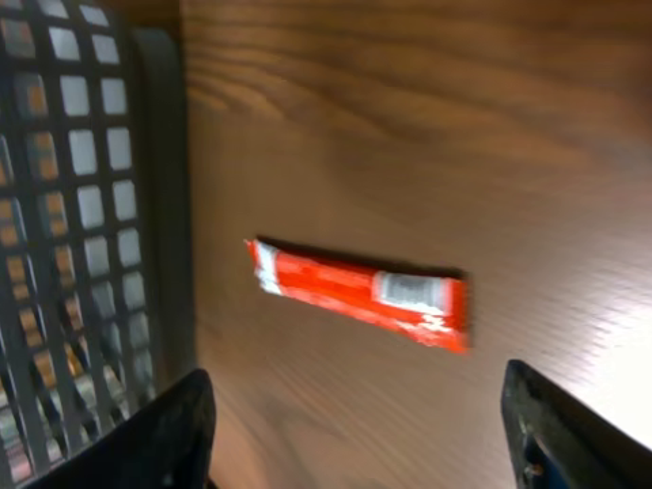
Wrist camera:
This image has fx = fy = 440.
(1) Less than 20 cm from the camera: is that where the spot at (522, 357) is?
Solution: Yes
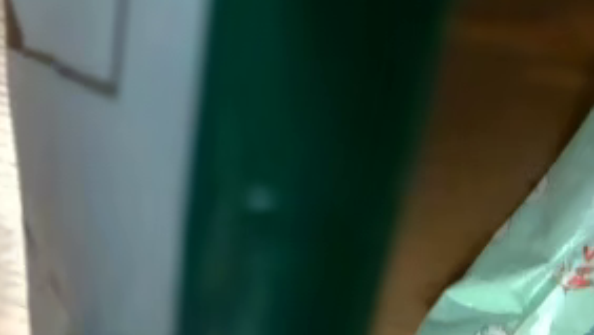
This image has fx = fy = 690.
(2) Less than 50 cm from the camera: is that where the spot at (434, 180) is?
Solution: Yes
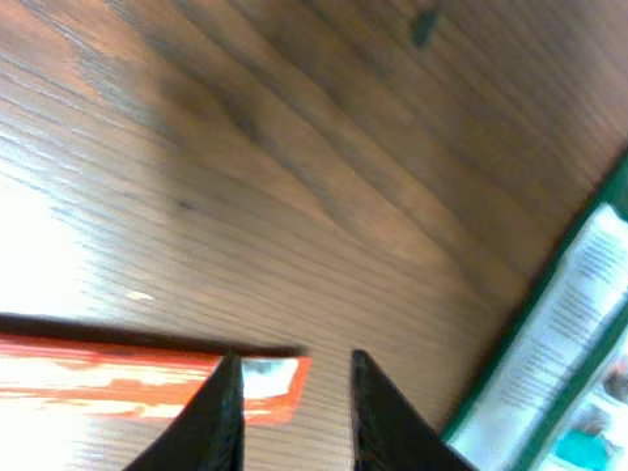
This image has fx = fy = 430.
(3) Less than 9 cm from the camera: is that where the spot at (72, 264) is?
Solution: No
